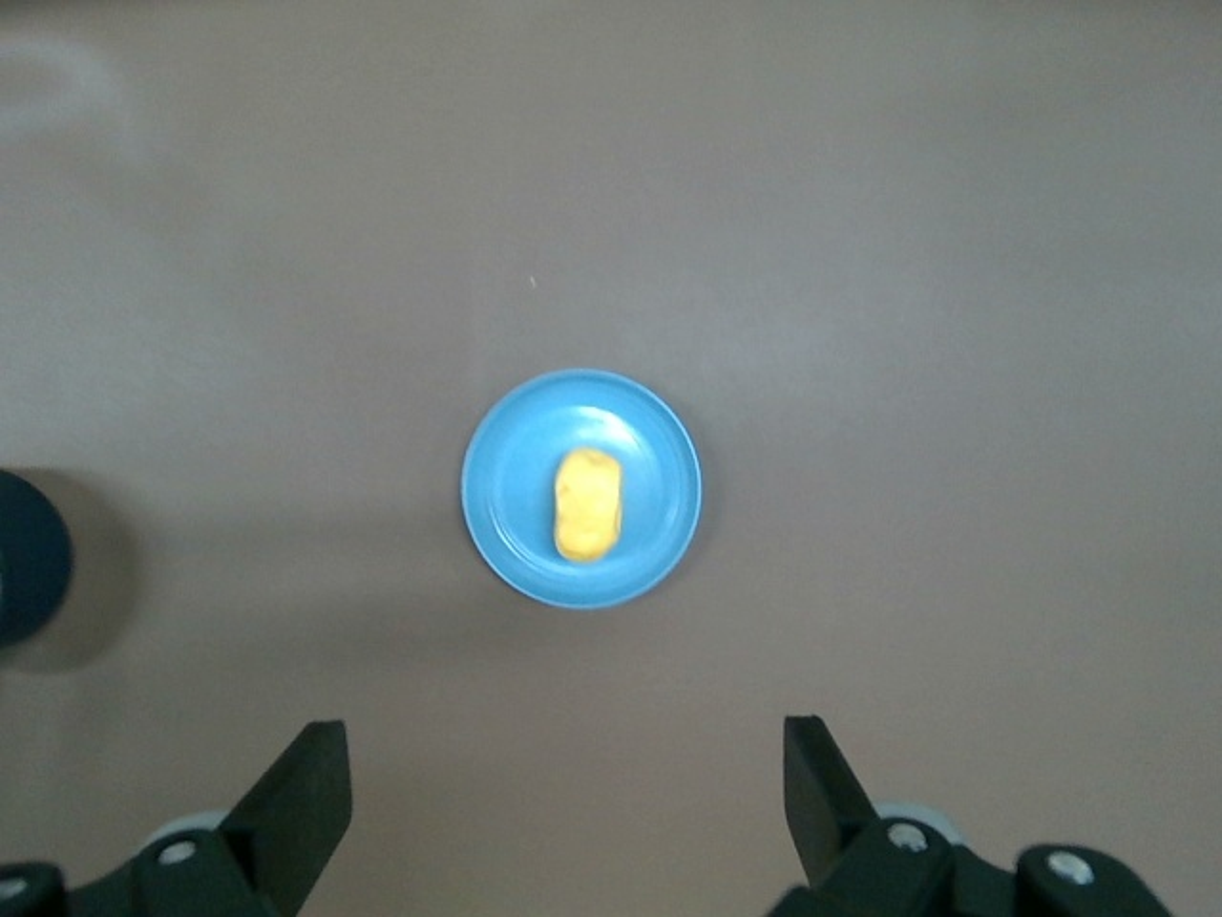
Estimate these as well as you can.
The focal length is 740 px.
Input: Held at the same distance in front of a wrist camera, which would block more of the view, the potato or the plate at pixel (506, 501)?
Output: The plate
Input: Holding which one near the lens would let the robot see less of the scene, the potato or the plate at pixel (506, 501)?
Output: The plate
